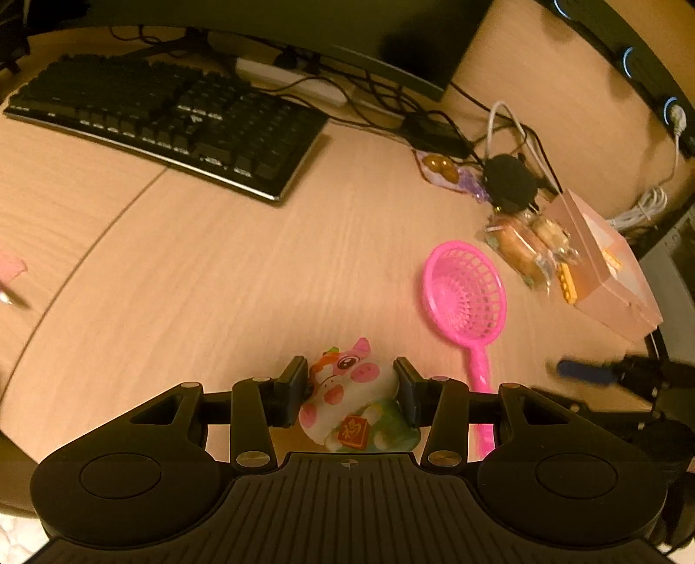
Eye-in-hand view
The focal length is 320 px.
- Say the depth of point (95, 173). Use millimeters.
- ~226 mm
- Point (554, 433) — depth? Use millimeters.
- ~62 mm
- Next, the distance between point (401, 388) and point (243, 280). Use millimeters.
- ~140 mm
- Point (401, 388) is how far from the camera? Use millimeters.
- ~126 mm
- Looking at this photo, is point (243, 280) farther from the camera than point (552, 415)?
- yep
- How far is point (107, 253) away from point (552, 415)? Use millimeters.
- ~263 mm
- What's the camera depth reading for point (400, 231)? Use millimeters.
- ~309 mm
